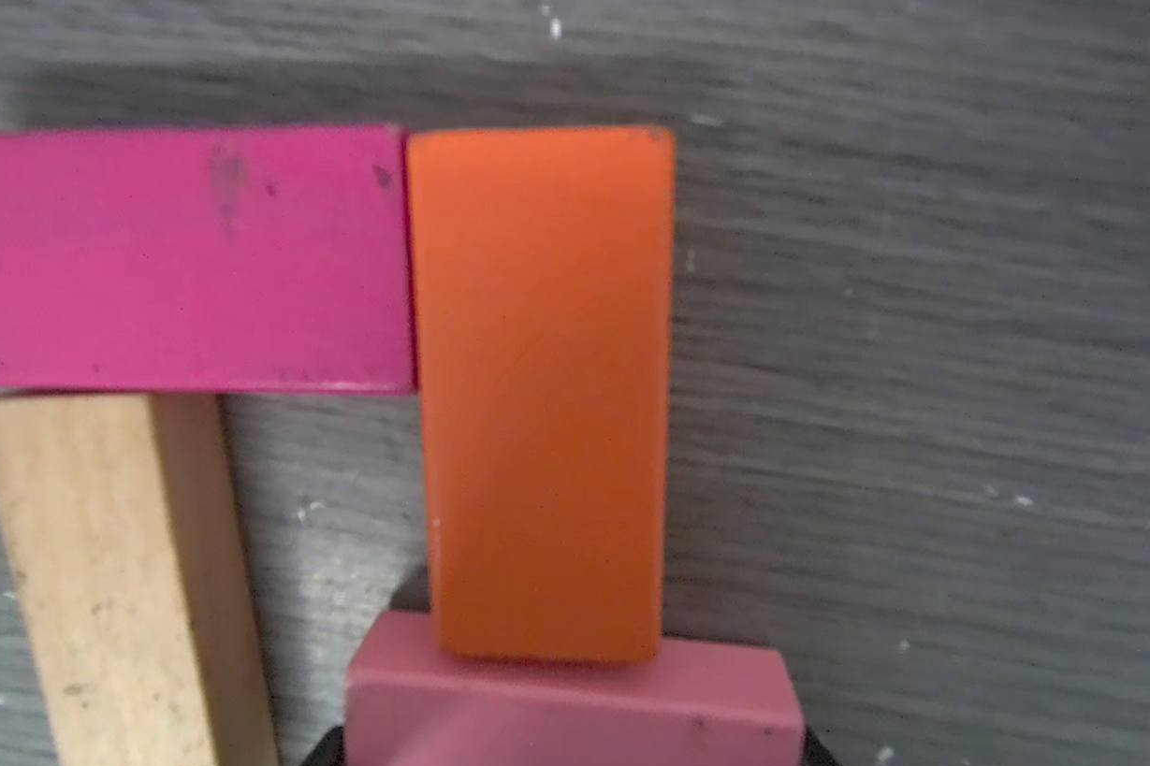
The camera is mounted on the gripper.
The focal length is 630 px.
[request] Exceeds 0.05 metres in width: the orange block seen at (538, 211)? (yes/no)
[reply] no
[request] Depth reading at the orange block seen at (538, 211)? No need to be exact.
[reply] about 0.07 metres
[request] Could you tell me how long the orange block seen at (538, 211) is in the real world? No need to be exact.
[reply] about 0.06 metres
